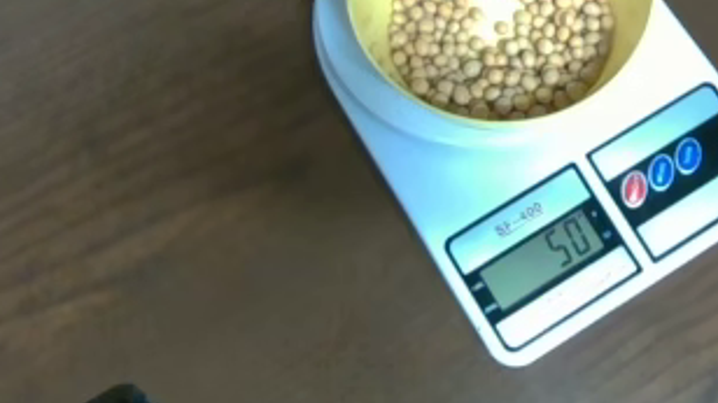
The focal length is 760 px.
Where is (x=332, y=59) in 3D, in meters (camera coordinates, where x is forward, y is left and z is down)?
(0.334, 0.011, -0.062)

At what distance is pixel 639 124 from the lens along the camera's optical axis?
0.319m

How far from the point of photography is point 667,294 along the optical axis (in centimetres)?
32.0

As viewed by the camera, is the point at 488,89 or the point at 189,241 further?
the point at 189,241

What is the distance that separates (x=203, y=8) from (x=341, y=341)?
18.0 cm

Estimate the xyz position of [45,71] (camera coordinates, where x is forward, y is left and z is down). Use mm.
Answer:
(396, 152, -65)

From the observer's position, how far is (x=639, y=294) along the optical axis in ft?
1.057

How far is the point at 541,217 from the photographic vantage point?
318mm

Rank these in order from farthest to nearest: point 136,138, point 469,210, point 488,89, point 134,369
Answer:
point 136,138 > point 134,369 > point 469,210 > point 488,89

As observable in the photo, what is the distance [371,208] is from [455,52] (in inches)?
3.31

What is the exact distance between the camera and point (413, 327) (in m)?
0.336

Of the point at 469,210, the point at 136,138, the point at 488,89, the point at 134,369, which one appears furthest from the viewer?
the point at 136,138

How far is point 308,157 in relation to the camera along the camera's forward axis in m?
0.363

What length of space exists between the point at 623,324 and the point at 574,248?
4.2 centimetres

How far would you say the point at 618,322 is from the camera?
1.053ft

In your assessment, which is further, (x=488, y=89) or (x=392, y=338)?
(x=392, y=338)

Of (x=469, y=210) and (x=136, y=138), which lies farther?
(x=136, y=138)

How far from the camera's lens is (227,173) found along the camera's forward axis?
36.8 cm

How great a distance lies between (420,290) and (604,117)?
0.112 metres

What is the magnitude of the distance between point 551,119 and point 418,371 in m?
0.126

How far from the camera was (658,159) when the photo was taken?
316 millimetres

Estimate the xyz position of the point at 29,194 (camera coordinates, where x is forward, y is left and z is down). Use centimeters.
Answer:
(38.1, 15.2, -0.4)

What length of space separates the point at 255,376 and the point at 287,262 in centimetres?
5.1
